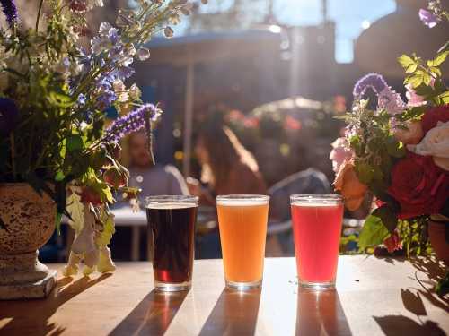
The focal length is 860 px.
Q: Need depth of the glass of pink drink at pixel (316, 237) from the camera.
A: 133 centimetres or so.
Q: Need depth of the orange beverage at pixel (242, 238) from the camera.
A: 133 centimetres or so.
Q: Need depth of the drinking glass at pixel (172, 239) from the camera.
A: 132 centimetres or so.
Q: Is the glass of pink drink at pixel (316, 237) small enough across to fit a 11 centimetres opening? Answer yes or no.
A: Yes.
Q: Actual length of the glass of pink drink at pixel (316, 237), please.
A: It comes to about 15 centimetres.
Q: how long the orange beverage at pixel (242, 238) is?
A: 14 centimetres or so.
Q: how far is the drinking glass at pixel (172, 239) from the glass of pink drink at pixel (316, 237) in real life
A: Roughly 22 centimetres.
